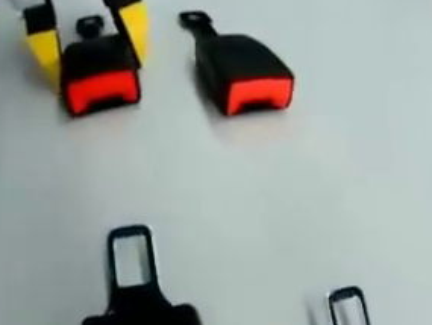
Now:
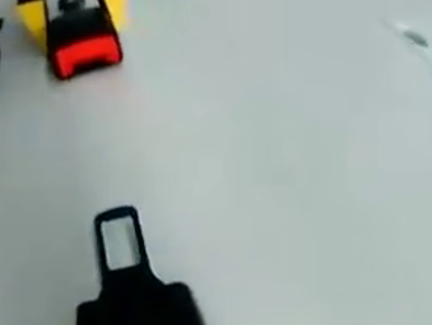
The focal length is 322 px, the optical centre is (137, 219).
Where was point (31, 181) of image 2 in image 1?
[216, 247]
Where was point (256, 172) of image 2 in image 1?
[414, 247]
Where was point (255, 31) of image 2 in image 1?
[377, 90]
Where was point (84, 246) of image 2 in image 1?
out of view
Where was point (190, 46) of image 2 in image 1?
[333, 101]
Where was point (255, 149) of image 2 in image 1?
[409, 224]
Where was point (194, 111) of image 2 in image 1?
[360, 179]
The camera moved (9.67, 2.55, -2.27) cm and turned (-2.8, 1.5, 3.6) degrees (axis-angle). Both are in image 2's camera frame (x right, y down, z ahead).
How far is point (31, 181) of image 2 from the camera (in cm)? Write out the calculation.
Same point in image 1: (216, 247)
Lens distortion: too large to triangulate
Depth by eye ≈ 17.8 cm
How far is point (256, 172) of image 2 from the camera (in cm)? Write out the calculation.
Same point in image 1: (414, 247)
Lens distortion: too large to triangulate
Depth by eye ≈ 16.6 cm
